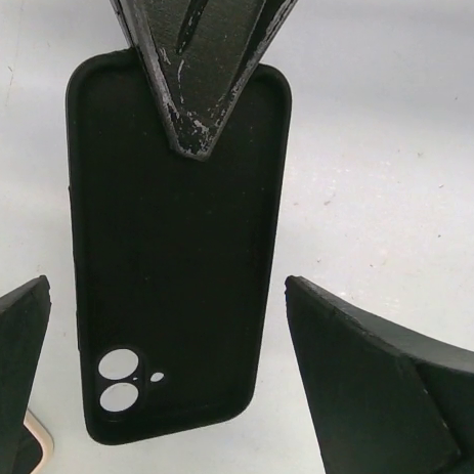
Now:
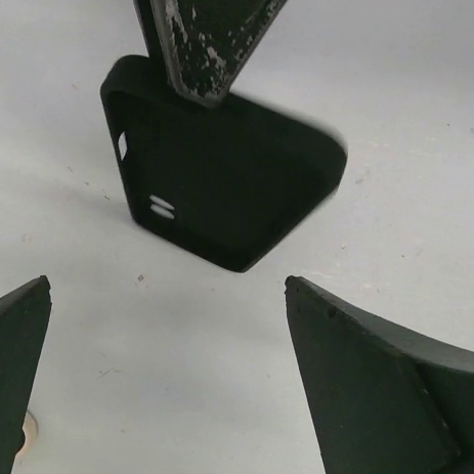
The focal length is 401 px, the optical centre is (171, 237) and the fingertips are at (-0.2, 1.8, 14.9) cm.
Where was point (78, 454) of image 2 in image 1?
[91, 467]
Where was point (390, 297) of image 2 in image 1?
[364, 302]
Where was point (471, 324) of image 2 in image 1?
[437, 322]
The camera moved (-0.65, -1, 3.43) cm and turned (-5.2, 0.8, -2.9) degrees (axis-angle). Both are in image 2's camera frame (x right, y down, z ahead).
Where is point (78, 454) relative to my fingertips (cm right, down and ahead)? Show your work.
Match in image 1: (91, 467)
Lens distortion: small
Corrected for the turn = (91, 467) rotated by (5.2, -0.8, 2.9) degrees = (79, 417)
Disparity in y = 417 - 454 = -37 px
Pixels from centre = 417 - 237 = 180 px
Depth = (focal length * move down - pixels from centre * move ahead) / disparity = (401 * (-1) - 180 * 3.43) / (-37) = (-401 - 617.4) / (-37) = -1018.4 / (-37) = 27.5 cm
Right of the camera = (x - centre x) * depth / focal length = (78 - 171) * 27.5 / 401 = -6.4 cm
Down from the camera = (y - centre y) * depth / focal length = (454 - 237) * 27.5 / 401 = 14.9 cm
Offset = (right, down, depth) - fingertips = (-6.4, 14.9, 27.5) - (-0.2, 1.8, 14.9) = (-6.2, 13.1, 12.6) cm
Between the fingers? no
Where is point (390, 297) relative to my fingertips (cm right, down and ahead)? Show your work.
Match in image 1: (364, 302)
Lens distortion: small
Corrected for the turn = (364, 302) rotated by (5.2, -0.8, 2.9) degrees = (352, 274)
Disparity in x = 352 - 390 = -38 px
Pixels from centre = 352 - 171 = 181 px
Depth = (focal length * move right - pixels from centre * move ahead) / disparity = (401 * (-0.65) - 181 * 3.43) / (-38) = (-260.65 - 620.83) / (-38) = -881.48 / (-38) = 23.2 cm
Right of the camera = (x - centre x) * depth / focal length = (390 - 171) * 23.2 / 401 = 12.7 cm
Down from the camera = (y - centre y) * depth / focal length = (297 - 237) * 23.2 / 401 = 3.5 cm
Offset = (right, down, depth) - fingertips = (12.7, 3.5, 23.2) - (-0.2, 1.8, 14.9) = (12.9, 1.7, 8.3) cm
Between the fingers? no
